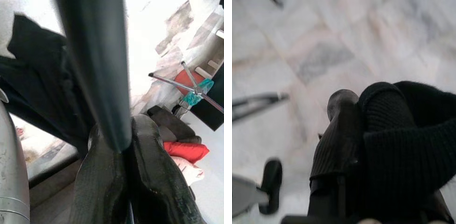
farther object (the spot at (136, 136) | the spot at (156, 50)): The spot at (156, 50).
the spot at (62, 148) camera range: 1.199 m.
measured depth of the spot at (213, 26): 1.315 m.
